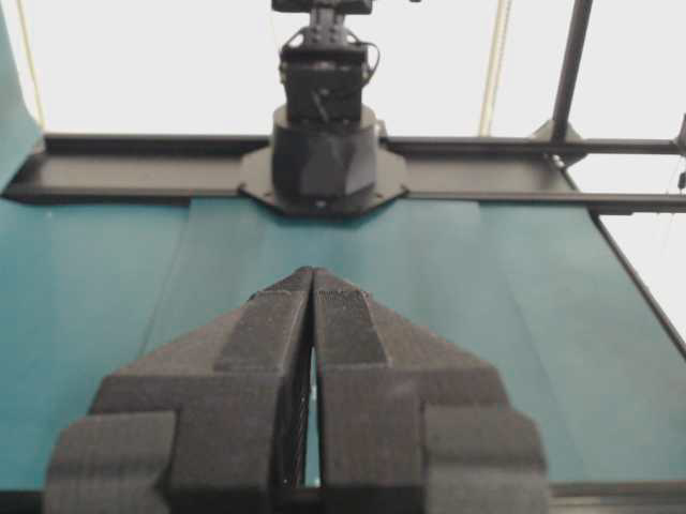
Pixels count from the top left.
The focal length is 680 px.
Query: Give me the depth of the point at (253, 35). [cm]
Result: Roughly 88.7 centimeters.
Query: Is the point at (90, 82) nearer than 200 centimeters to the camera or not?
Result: Yes.
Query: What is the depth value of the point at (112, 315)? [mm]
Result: 501 millimeters.
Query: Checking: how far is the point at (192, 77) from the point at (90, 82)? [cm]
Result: Somewhere around 13.6 centimeters.
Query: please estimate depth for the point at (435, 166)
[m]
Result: The point at (435, 166) sits about 0.752 meters away.
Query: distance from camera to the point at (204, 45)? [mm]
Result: I'd estimate 890 millimeters.
